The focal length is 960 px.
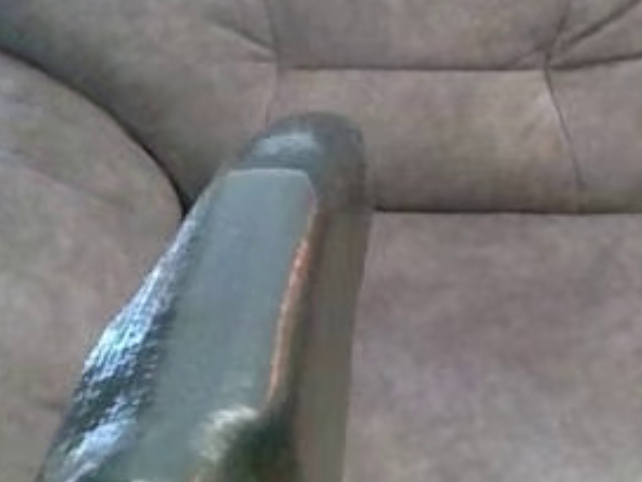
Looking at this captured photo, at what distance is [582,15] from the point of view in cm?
76.3

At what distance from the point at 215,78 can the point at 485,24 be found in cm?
22.1

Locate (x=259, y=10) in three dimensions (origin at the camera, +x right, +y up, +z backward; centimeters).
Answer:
(-4.8, 18.3, -74.5)

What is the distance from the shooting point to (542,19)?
0.760 metres

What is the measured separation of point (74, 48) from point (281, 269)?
72.3 centimetres

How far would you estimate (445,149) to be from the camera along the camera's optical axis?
2.537ft

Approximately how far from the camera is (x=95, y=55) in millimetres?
746

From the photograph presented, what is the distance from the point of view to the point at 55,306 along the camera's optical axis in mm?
589

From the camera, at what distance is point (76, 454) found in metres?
0.060

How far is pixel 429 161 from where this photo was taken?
0.776 m

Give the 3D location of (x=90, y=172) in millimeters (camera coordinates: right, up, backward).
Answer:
(-168, 52, -709)

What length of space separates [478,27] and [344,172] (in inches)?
27.84

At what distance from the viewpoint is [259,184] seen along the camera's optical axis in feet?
0.243

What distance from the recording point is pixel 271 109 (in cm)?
76.3

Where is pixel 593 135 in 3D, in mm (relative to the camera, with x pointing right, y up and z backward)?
(229, 90, -785)

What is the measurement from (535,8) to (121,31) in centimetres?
33.0

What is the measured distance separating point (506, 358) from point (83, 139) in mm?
354
